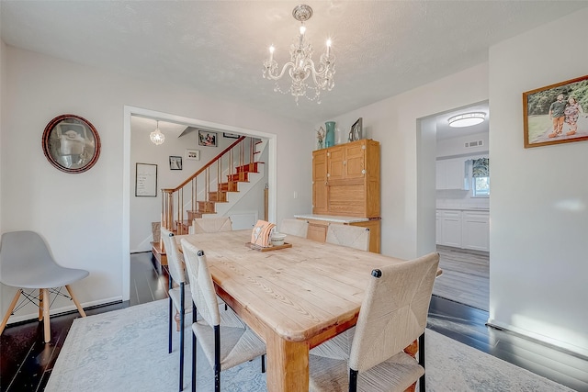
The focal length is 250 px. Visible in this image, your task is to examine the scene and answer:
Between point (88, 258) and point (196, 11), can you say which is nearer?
point (196, 11)

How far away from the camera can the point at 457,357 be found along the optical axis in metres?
1.78

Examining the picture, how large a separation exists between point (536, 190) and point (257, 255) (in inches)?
92.1

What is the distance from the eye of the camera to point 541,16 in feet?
6.21

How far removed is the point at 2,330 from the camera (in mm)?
1990

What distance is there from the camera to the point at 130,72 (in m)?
2.74

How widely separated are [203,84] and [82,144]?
145 cm

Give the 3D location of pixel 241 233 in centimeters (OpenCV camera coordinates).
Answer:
(-56, 40, 262)

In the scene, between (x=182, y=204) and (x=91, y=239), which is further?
(x=182, y=204)

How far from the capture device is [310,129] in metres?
4.65

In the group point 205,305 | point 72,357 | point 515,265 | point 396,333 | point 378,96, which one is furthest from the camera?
point 378,96

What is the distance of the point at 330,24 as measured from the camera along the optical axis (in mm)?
1926

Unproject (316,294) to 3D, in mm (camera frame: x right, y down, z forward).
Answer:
(97, 424, 1056)

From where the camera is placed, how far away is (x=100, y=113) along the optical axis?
8.73ft

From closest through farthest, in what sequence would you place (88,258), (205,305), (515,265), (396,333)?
1. (396,333)
2. (205,305)
3. (515,265)
4. (88,258)

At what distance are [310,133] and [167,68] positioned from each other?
2634 mm

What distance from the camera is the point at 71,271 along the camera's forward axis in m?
2.34

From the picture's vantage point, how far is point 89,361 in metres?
1.73

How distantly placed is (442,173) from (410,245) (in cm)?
385

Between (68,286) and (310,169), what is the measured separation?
361cm

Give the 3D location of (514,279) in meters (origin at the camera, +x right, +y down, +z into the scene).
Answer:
(1.93, 0.74, 2.15)

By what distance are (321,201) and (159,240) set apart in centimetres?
358

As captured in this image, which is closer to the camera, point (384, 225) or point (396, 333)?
point (396, 333)
